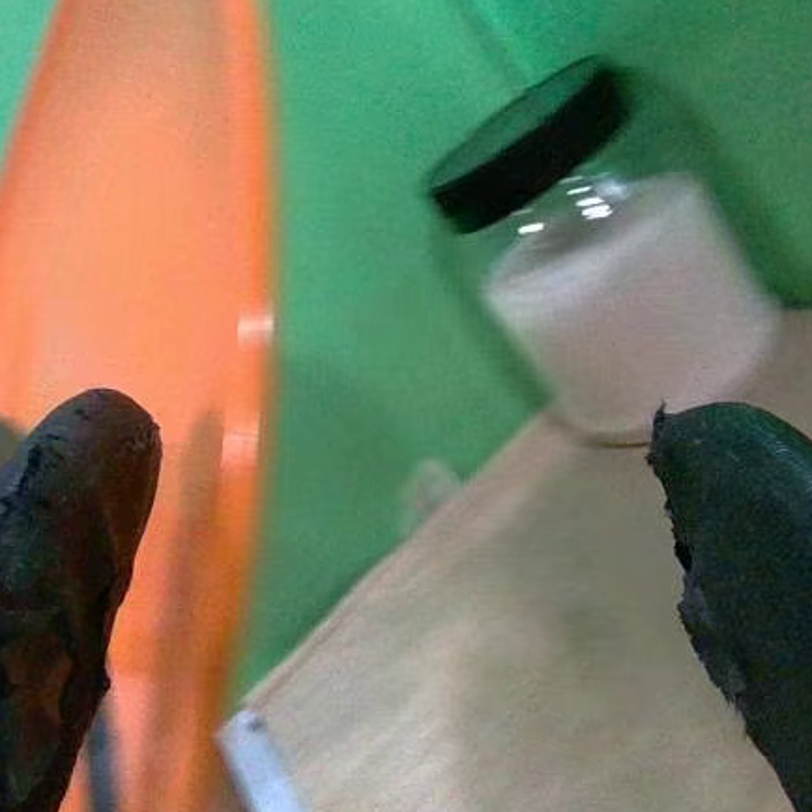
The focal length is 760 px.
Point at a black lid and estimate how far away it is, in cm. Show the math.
Position in the image: (530, 146)
Opposite edges: (442, 208), (618, 81)
Span in the image = sqrt((618 - 442)^2 + (208 - 81)^2) = 217 px
Physical span: about 9.1 cm
Distance from the camera = focal length * physical span / span in the image = 760 * 9.1 / 217 = 31.9 cm
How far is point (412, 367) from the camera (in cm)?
42.7
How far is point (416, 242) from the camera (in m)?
0.419
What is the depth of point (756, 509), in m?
0.076
